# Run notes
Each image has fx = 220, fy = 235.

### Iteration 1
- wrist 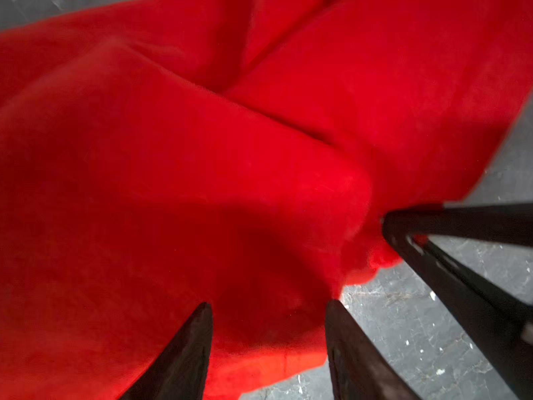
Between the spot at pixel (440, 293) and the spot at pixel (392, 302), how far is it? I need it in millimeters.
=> Approximately 53 mm
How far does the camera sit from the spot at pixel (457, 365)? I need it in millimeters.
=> Approximately 151 mm

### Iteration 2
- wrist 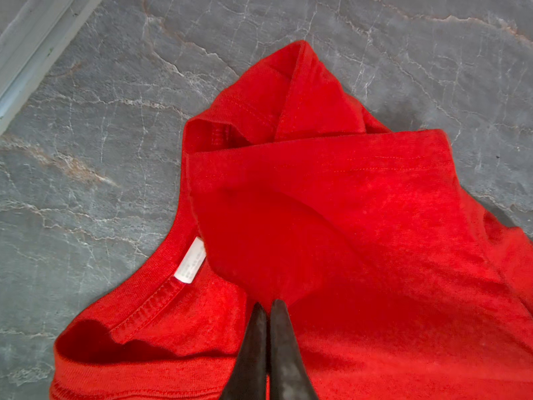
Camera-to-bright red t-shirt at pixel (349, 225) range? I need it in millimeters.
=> Approximately 143 mm
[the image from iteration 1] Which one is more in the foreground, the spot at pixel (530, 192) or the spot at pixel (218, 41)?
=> The spot at pixel (218, 41)
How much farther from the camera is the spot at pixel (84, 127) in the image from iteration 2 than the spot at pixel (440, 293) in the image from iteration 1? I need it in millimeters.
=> 47 mm
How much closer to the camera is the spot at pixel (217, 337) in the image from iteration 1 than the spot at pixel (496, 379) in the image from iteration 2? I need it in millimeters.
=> 27 mm
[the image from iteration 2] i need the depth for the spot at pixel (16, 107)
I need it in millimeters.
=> Approximately 140 mm
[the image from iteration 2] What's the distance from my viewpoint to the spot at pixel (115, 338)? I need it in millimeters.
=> Approximately 135 mm
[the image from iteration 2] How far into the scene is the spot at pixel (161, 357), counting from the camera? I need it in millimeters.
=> Approximately 137 mm
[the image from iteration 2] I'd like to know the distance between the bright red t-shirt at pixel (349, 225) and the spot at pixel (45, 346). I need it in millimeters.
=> Approximately 197 mm
